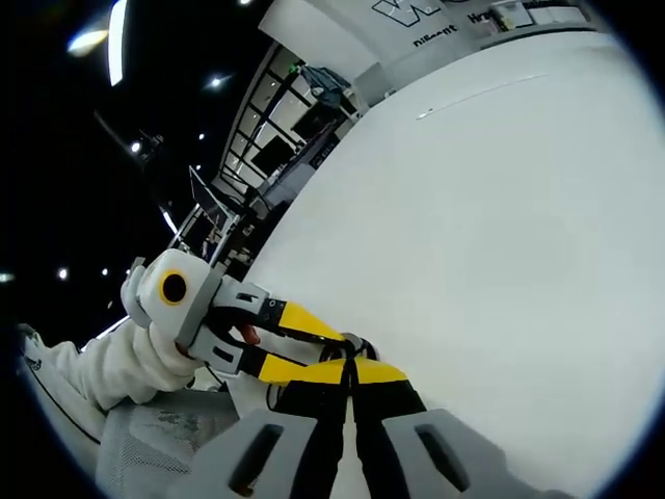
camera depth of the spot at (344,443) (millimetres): 106
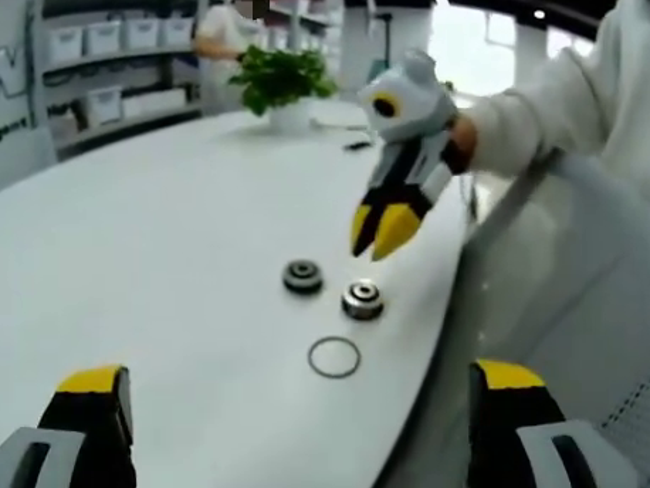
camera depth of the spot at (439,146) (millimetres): 241
